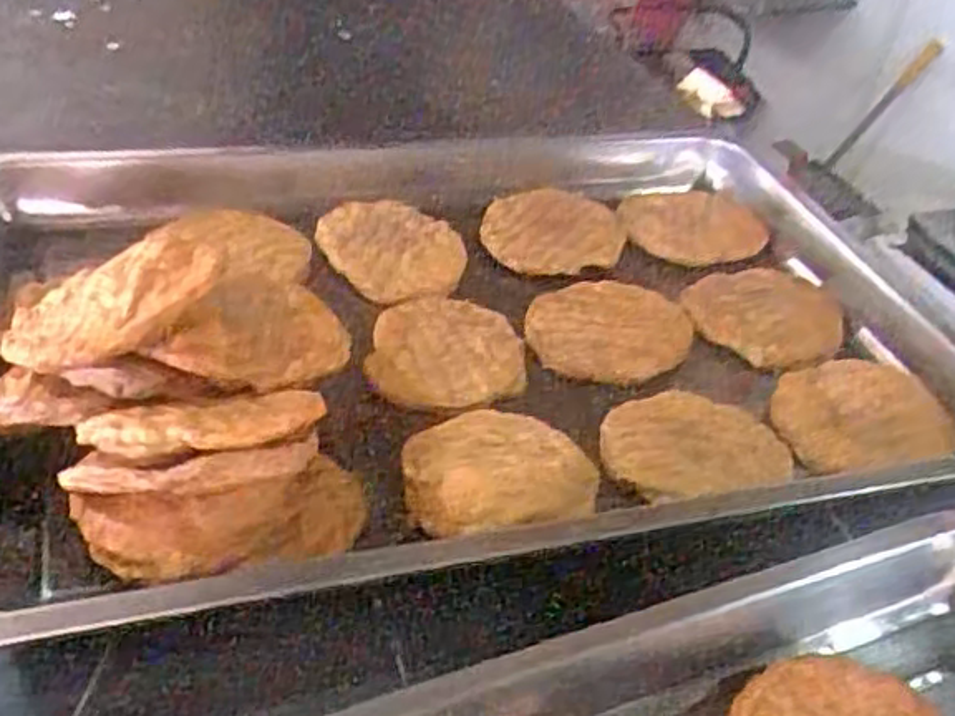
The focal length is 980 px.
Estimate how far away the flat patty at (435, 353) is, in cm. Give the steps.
Edge pixels: (363, 360), (526, 360)
Actual size ≈ 9.9 cm
Size in the image = 526 − 363 = 163 px
Depth = focal length × actual size / size in the image = 980 × 9.9 / 163 = 59.5 cm
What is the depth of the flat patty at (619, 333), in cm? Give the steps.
Edge pixels: (523, 320), (693, 341)
Actual size ≈ 11.1 cm
Size in the image = √((693 − 523)² + (341 − 320)²) = 171 px
Depth = focal length × actual size / size in the image = 980 × 11.1 / 171 = 63.6 cm
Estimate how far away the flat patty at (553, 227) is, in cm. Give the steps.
Edge pixels: (478, 232), (625, 233)
Actual size ≈ 10.8 cm
Size in the image = √((625 − 478)² + (233 − 232)²) = 147 px
Depth = focal length × actual size / size in the image = 980 × 10.8 / 147 = 72.0 cm
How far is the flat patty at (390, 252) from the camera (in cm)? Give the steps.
Edge pixels: (318, 248), (466, 248)
Actual size ≈ 10.3 cm
Size in the image = 466 − 318 = 148 px
Depth = focal length × actual size / size in the image = 980 × 10.3 / 148 = 68.2 cm
